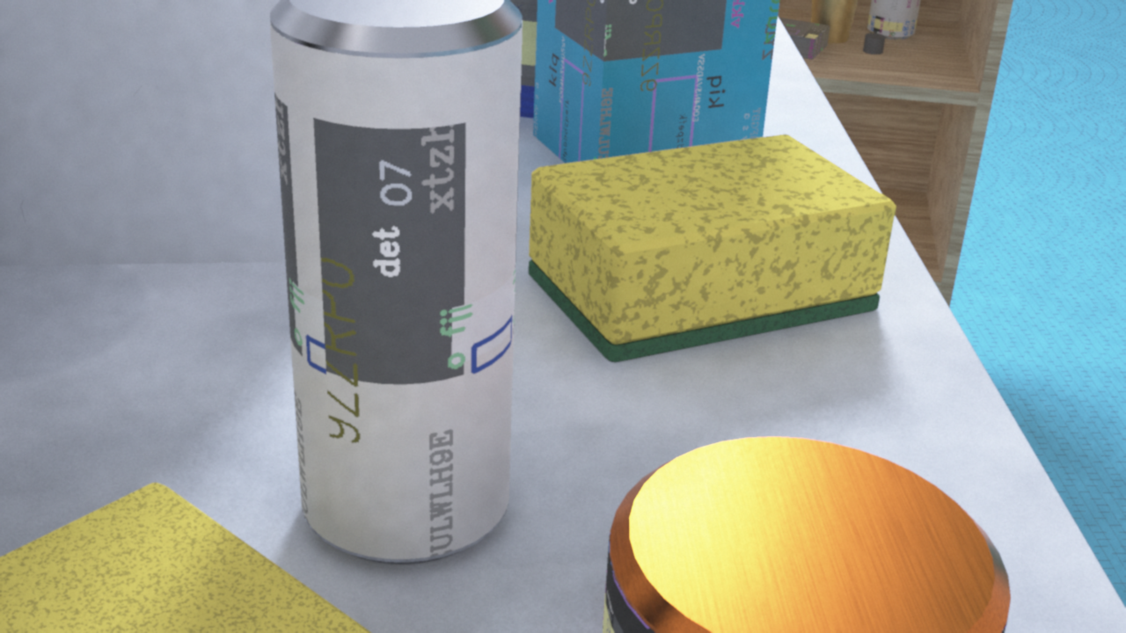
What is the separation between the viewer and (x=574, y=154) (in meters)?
0.542

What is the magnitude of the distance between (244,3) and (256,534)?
178mm

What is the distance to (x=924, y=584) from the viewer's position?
273mm

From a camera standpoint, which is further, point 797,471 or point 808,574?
point 797,471

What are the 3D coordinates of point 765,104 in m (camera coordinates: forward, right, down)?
(0.544, 0.083, -0.087)

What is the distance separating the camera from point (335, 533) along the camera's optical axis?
321 millimetres

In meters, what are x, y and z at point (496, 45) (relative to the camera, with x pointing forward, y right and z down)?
(0.270, -0.013, -0.055)

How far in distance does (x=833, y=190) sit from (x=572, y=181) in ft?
0.282

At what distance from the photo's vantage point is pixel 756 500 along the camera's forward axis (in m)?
0.296

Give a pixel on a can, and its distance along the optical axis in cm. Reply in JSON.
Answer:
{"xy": [400, 265], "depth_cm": 28.1}

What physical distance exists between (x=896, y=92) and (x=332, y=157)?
57.53 inches

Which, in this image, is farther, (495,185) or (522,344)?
(522,344)

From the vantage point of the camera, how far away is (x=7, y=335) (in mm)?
413

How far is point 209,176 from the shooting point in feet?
1.465

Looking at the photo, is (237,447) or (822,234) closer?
(237,447)

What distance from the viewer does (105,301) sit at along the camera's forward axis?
1.426 feet

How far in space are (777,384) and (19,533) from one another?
217 millimetres

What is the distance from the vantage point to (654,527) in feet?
0.937
